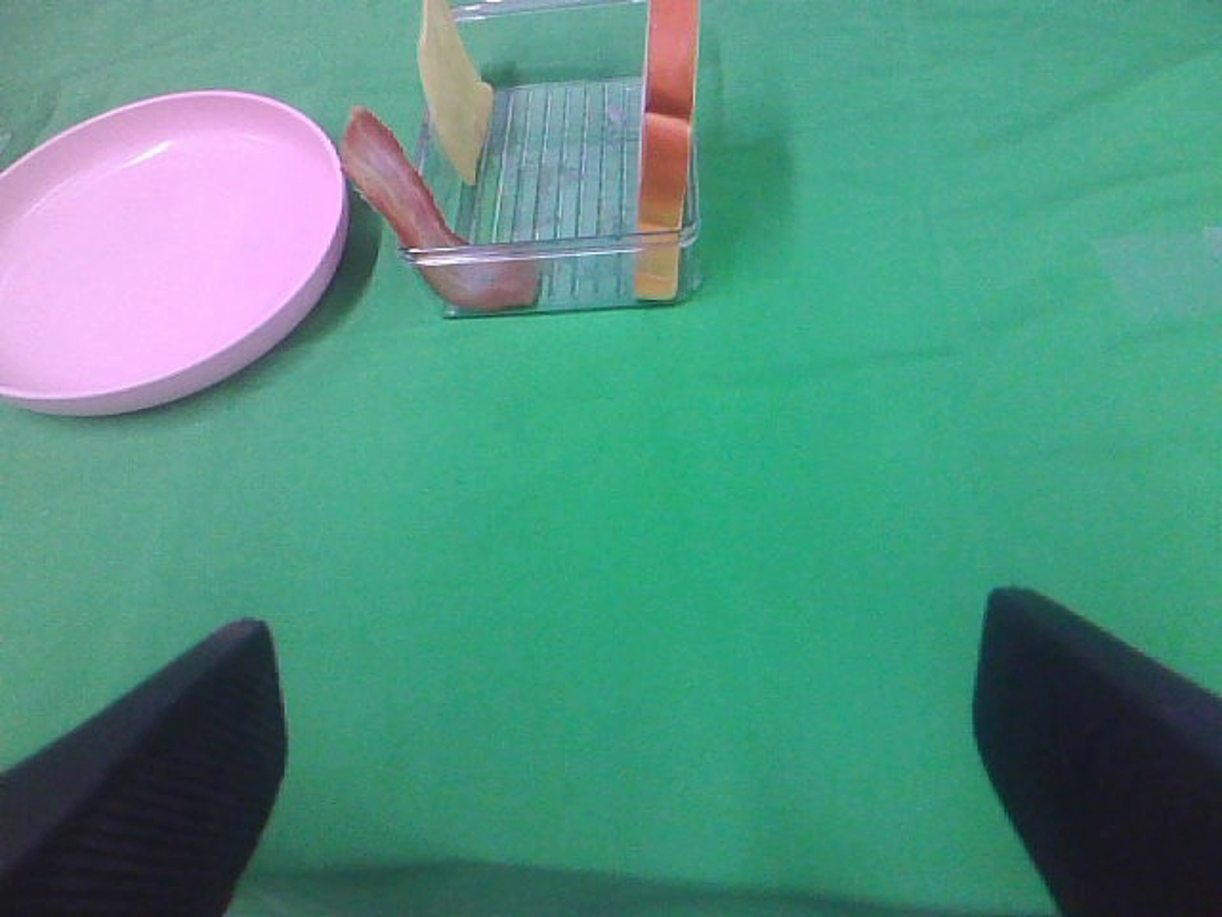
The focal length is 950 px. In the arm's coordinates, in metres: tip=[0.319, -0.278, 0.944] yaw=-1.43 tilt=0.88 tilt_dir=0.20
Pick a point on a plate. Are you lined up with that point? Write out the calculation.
Plate: at (176, 228)
Where the gripper would land if it went straight down: (635, 850)
Offset right in the image ≈ -0.228 m
Offset up in the image ≈ 0.294 m
Image right, in the arm's axes = (cos(yaw), sin(yaw)) = (cos(-1.43), sin(-1.43)) = (0.140, -0.990)
Image up, in the arm's axes = (-sin(yaw), cos(yaw)) = (0.990, 0.140)
Move = offset right · image right + offset up · image up = -0.228 · (0.140, -0.990) + 0.294 · (0.990, 0.140) = (0.259, 0.267) m
Target = tip + move = (0.319, -0.278) + (0.259, 0.267) = (0.578, -0.011) m
Distance to move = √(0.259² + 0.267²) = 0.372 m
Lined up (within 0.02 m)? 0.372 ≥ 0.02, so no
